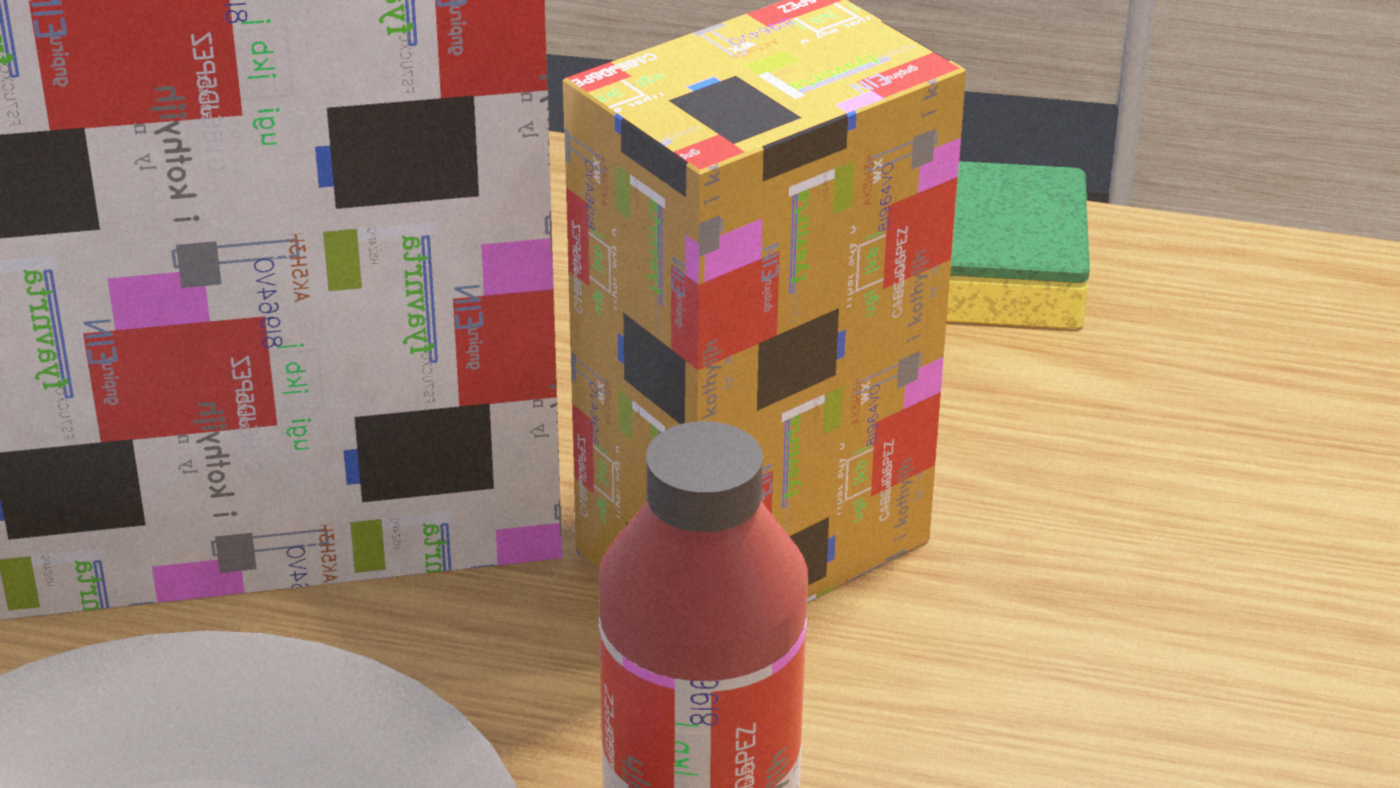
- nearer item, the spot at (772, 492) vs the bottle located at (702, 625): The bottle located at (702, 625)
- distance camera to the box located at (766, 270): 72.4 centimeters
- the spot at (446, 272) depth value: 75.8 centimeters
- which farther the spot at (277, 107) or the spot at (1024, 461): The spot at (1024, 461)
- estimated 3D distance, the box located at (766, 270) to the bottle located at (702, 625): 11.4 centimeters
